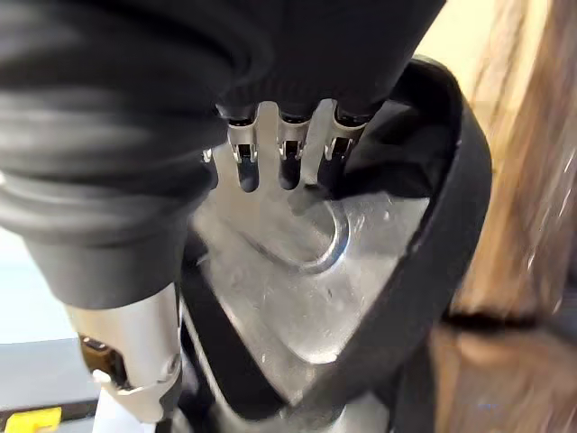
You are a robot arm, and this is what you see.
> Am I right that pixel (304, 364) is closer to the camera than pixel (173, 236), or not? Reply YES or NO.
NO
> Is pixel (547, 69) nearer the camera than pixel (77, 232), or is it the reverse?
pixel (77, 232)
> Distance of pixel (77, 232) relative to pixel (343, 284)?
approximately 12.9 centimeters
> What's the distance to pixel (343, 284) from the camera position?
approximately 15.3 centimeters
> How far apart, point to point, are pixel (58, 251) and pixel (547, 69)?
approximately 17.4 centimeters
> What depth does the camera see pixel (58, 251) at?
approximately 5.5 centimeters
